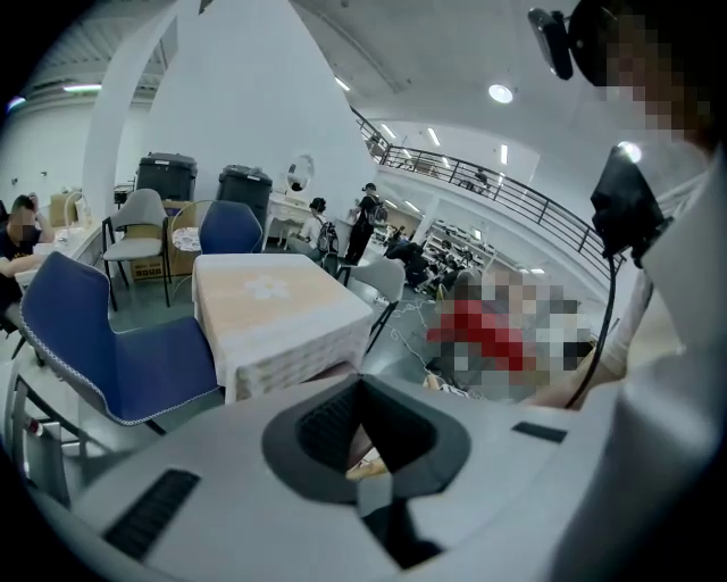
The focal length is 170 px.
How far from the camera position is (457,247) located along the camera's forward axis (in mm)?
4396

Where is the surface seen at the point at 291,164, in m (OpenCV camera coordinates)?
(-1.059, -1.956, 2.174)

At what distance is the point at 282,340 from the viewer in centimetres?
45.8

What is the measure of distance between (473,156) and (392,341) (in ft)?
22.478

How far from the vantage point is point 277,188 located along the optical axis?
2.252 metres

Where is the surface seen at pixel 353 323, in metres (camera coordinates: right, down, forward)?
(-0.027, 0.131, 0.687)

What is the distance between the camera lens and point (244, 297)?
0.536 metres

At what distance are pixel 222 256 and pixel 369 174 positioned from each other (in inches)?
145.90

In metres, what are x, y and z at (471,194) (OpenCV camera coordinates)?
(2.885, -2.495, 3.626)

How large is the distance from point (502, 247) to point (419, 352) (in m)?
4.930

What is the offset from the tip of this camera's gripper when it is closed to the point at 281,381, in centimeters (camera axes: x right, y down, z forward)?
(-27.1, 24.6, 39.1)

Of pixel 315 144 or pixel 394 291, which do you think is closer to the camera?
pixel 394 291

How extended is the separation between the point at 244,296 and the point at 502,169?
7308 mm

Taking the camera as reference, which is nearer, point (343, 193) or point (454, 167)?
point (343, 193)

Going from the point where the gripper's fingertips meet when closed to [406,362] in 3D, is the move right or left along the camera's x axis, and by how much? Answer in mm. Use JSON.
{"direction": "right", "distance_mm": 444}

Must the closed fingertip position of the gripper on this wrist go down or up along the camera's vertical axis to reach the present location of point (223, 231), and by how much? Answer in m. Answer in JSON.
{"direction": "up", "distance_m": 0.450}

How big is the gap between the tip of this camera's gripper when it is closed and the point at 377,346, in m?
1.623

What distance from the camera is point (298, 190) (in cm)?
251.7

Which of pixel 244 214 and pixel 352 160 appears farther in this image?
pixel 352 160

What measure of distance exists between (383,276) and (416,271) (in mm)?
2590

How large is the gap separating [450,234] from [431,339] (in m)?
4.001

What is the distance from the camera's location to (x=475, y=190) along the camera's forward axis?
394.3cm

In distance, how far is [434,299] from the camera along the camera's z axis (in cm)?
385.8

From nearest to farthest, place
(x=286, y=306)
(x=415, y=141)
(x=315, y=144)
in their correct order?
1. (x=286, y=306)
2. (x=315, y=144)
3. (x=415, y=141)

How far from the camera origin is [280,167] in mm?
2089

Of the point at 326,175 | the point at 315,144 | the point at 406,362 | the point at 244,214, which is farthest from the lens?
the point at 326,175

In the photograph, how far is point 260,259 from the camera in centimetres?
80.2
